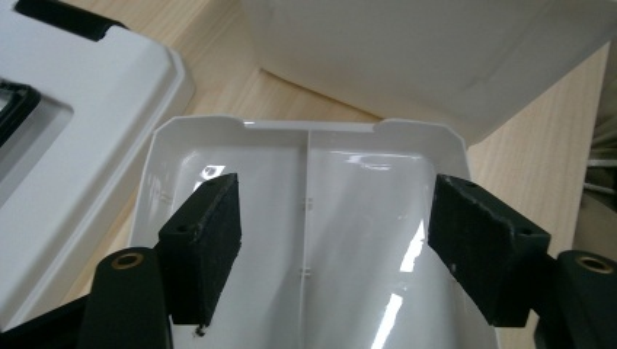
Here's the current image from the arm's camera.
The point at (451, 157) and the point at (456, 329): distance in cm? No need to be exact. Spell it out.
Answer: Nine centimetres.
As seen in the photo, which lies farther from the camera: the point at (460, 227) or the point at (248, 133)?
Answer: The point at (248, 133).
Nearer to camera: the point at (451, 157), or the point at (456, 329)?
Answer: The point at (456, 329).
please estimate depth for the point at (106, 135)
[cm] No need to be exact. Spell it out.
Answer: Seventeen centimetres.
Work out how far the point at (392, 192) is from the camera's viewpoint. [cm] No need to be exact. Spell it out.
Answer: Nineteen centimetres.
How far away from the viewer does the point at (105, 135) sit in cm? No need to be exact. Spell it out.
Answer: Seventeen centimetres.
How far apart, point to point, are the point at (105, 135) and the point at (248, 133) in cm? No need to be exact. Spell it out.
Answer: Eight centimetres.
